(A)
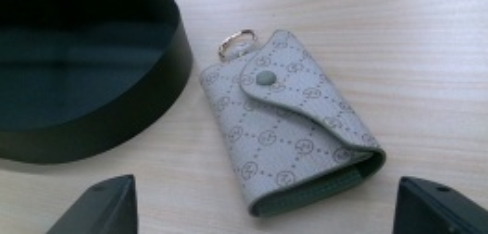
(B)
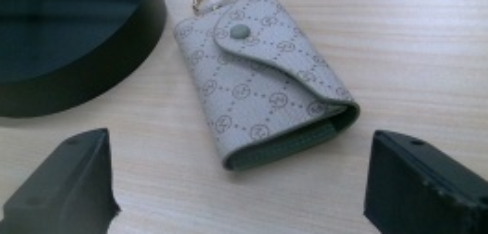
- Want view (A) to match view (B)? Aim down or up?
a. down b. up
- a
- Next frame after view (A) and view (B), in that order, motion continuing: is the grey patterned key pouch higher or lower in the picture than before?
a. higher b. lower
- a
